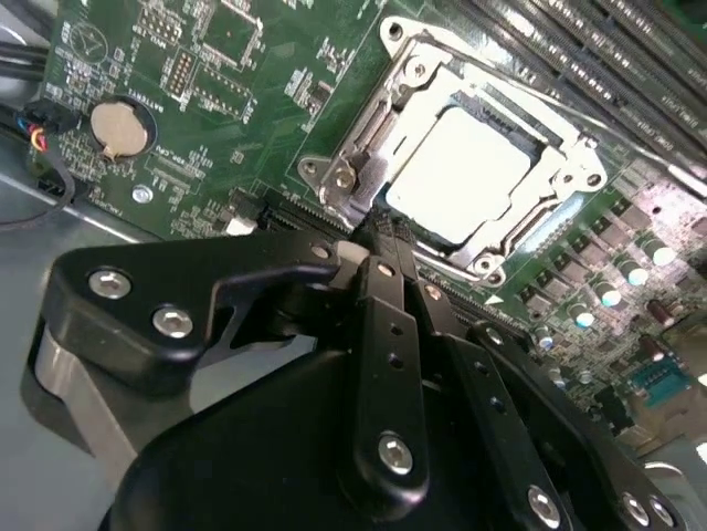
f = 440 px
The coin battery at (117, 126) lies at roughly 6.1 inches from the camera.
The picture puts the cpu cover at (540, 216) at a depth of 6.7 inches.
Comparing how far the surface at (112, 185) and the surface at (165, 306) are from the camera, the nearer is the surface at (165, 306).
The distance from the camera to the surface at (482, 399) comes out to 3.2 inches.
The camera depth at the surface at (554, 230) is 7.1 inches.
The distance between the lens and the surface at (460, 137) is 6.0 inches.
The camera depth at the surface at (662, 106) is 5.9 inches.
